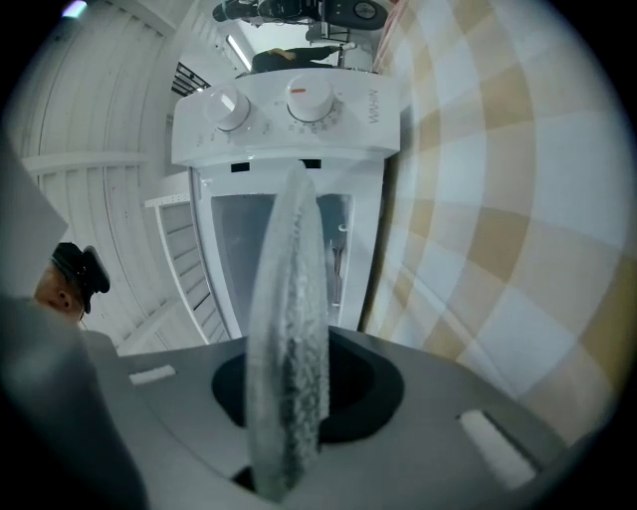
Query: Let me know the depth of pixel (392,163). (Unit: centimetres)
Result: 15.6 cm
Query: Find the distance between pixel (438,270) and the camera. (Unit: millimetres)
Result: 93 mm
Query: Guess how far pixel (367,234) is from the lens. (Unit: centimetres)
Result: 17.0 cm
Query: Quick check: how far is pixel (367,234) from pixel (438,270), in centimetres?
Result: 8.9 cm
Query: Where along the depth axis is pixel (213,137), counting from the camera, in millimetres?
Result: 107 mm
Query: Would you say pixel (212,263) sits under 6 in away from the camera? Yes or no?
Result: no
